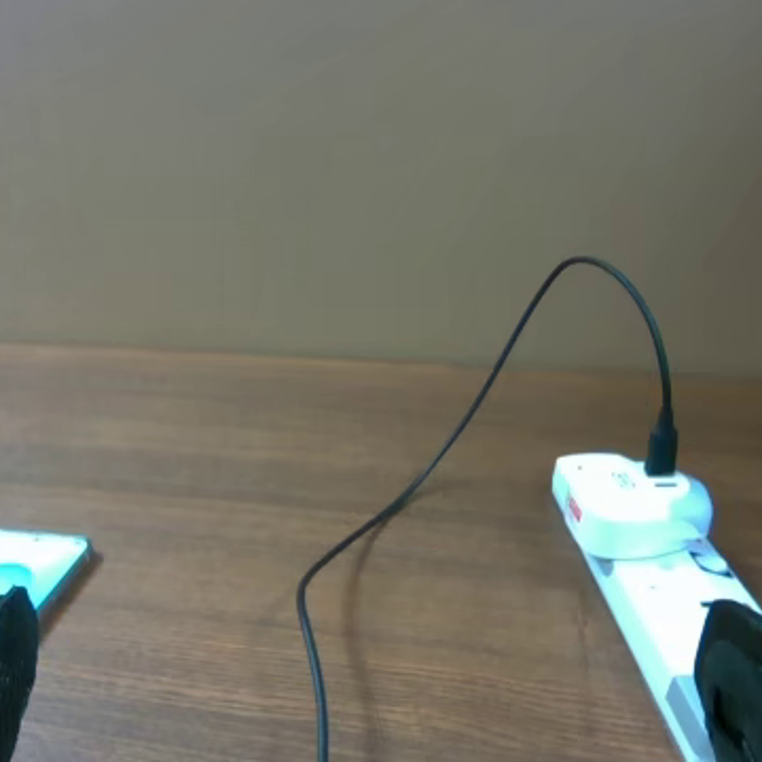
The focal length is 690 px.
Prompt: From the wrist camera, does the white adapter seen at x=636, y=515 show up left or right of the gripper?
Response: Right.

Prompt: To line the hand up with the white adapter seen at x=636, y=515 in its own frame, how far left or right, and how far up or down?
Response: Right 0.134 metres, then down 0.135 metres.

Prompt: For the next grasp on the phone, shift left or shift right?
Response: Left.

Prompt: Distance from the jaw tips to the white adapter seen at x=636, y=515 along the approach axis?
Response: 0.215 metres.

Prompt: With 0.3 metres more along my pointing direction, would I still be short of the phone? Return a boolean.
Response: False

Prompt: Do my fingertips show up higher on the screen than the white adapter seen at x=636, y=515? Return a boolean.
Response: False.

